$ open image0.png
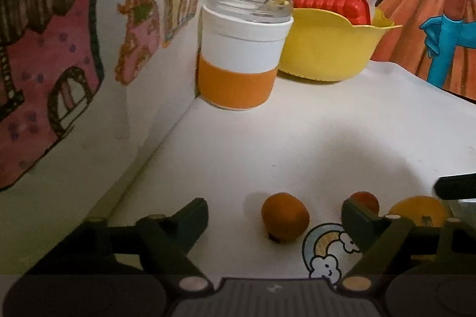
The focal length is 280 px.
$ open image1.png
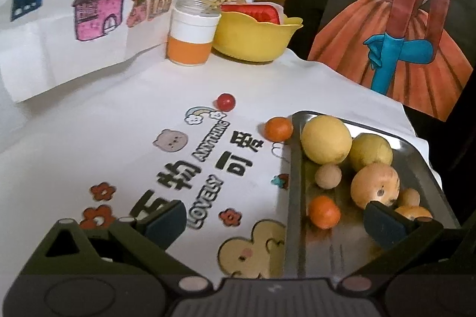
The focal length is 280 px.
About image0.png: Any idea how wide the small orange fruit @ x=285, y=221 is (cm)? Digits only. 2.7
